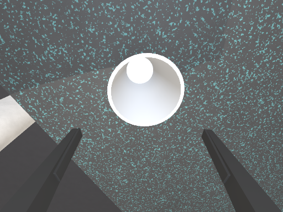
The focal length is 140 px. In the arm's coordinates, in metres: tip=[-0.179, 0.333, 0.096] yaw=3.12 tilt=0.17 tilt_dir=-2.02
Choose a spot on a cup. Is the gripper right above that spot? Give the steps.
Cup: pixel (145, 89)
Where the gripper would land: (136, 83)
Offset right in the picture ≈ 0.012 m
Offset up in the picture ≈ -0.003 m
Picture right, in the arm's axes = (cos(yaw), sin(yaw)) = (cos(3.12), sin(3.12)) = (-1.000, 0.022)
Picture up, in the arm's axes = (-sin(yaw), cos(yaw)) = (-0.022, -1.000)
Move = offset right × picture right + offset up × picture up = 0.012 × (-1.000, 0.022) + (-0.003) × (-0.022, -1.000) = (-0.012, 0.003) m
Goal = tip + move = (-0.179, 0.333) + (-0.012, 0.003) = (-0.191, 0.336) m
Distance to move = √((-0.012)² + 0.003²) = 0.012 m
Lined up (within 0.02 m)? 0.012 < 0.02, so yes
